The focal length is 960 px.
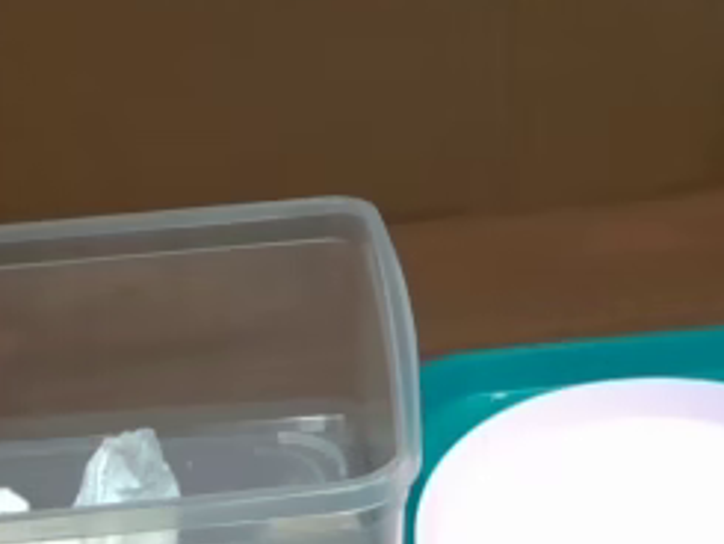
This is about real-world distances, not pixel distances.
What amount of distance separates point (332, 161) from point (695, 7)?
9.30 inches

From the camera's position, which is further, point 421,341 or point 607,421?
point 421,341

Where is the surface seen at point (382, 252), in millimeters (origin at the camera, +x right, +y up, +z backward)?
(7, 6, -336)

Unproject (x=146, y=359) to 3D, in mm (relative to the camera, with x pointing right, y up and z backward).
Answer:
(-91, -37, -401)

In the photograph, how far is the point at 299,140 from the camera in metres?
0.603

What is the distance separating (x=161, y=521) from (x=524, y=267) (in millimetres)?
372

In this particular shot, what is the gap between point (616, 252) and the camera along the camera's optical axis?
0.567m

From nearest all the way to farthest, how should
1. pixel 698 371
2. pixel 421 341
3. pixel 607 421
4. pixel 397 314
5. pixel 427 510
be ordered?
pixel 397 314 < pixel 427 510 < pixel 607 421 < pixel 698 371 < pixel 421 341

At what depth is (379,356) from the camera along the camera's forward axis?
0.316 metres

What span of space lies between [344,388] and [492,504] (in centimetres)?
8.8

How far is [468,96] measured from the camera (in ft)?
1.973

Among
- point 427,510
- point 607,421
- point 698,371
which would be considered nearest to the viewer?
point 427,510

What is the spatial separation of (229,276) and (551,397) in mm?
138

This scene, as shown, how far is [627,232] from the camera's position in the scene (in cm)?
59.2

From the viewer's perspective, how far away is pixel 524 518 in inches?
13.67

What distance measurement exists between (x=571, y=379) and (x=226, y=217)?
17.4 cm

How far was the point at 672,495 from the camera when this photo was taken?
0.357 m

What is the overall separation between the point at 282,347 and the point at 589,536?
0.145 m

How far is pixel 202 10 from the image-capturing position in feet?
1.856

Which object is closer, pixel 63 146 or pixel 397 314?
pixel 397 314

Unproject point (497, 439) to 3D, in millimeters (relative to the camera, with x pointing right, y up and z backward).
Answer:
(53, -66, -373)

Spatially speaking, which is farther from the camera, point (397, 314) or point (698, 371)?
point (698, 371)

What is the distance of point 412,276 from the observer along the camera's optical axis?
55.6 centimetres
